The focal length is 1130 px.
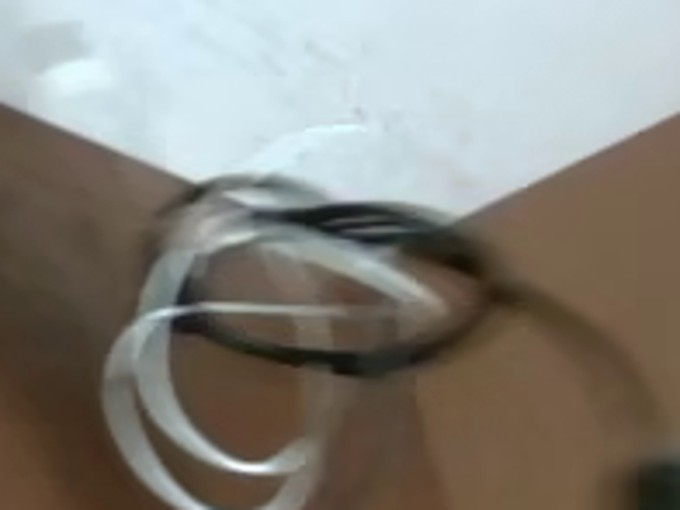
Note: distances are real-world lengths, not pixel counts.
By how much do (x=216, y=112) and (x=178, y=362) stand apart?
6.92 inches

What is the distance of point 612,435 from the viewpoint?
101.4 centimetres

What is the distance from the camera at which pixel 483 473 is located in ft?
3.47

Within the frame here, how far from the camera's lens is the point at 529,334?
1.06m

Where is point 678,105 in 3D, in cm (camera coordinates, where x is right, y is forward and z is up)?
(27.0, 102.9, 12.0)

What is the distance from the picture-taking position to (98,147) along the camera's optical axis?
780mm

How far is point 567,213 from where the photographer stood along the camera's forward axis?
42.05 inches

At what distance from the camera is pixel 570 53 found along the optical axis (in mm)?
884

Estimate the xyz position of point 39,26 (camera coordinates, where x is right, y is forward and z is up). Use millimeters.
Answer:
(-172, 643, 132)

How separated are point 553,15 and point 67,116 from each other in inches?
13.16

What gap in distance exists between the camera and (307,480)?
84.8 centimetres

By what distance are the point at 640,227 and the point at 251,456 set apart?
1.400 feet

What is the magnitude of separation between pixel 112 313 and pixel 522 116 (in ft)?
1.31

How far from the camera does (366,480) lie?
0.94 metres

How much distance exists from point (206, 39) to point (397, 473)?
0.44 meters

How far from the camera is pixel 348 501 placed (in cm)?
89.2

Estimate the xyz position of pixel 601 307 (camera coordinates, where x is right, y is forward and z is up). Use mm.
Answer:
(217, 1038, -48)
